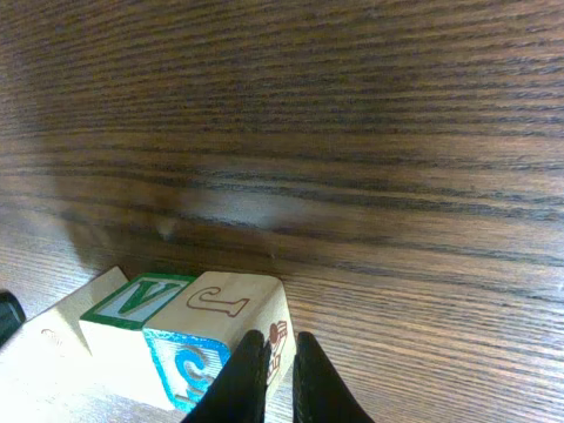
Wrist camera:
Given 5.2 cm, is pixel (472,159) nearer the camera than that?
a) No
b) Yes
a
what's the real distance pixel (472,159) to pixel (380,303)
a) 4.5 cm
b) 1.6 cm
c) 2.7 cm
a
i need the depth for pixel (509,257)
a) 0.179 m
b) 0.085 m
b
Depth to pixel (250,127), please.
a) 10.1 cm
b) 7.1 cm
a
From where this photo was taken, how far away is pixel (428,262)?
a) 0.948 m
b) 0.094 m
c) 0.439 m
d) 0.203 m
b
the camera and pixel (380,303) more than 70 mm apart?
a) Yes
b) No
a
